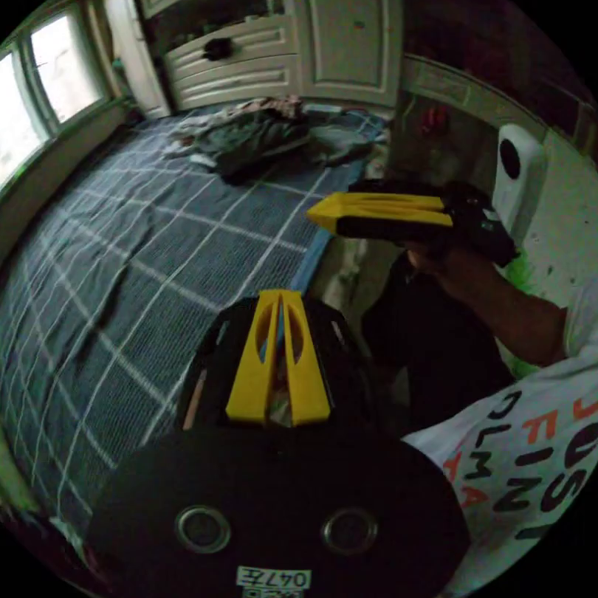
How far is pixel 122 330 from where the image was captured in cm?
52.4

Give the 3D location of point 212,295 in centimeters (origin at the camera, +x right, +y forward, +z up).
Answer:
(-25.8, 58.6, 0.9)

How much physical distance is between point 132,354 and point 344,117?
6.263ft

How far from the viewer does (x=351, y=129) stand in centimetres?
111.5

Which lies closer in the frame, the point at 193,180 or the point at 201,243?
the point at 201,243

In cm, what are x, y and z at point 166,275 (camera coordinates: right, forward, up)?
(-45.6, 62.3, 8.1)

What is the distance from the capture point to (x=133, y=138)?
56.68 inches

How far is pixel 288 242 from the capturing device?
2.211ft

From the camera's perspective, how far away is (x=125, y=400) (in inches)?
16.58

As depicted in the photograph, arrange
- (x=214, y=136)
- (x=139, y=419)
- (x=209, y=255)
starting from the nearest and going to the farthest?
1. (x=139, y=419)
2. (x=209, y=255)
3. (x=214, y=136)

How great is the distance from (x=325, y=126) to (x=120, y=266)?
1.48 metres

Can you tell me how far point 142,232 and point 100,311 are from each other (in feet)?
1.28

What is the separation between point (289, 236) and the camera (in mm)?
685

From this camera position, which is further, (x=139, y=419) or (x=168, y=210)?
(x=168, y=210)

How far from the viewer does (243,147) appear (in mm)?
794

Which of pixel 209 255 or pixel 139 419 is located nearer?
pixel 139 419

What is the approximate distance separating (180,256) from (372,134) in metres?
1.40

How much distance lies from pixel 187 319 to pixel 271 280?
0.894 feet

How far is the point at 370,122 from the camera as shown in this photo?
117.2cm

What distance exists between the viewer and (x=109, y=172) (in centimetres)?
111.6

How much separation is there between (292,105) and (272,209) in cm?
96.1

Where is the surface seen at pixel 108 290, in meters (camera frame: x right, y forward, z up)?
(-0.736, 0.591, 0.027)

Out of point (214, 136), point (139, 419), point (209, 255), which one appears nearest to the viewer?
point (139, 419)
